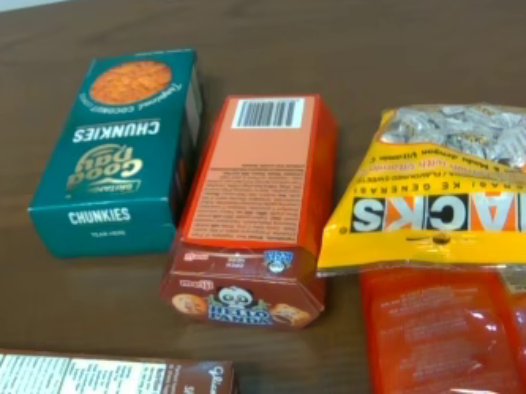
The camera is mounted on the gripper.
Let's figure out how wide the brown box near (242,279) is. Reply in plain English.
Edge to edge, the brown box near (242,279) spans 7.0 centimetres.
